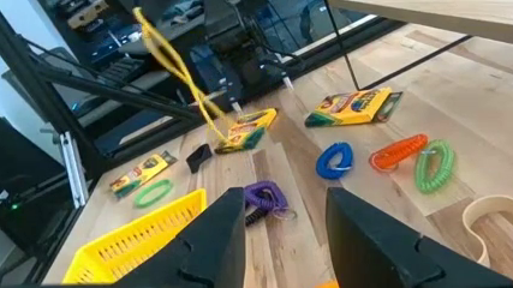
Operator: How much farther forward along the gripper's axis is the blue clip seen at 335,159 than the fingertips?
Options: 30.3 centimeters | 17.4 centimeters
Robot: 30.3 centimeters
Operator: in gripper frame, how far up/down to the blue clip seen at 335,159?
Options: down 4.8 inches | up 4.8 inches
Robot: down 4.8 inches
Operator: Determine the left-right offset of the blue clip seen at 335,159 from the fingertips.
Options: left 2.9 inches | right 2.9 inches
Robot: right 2.9 inches
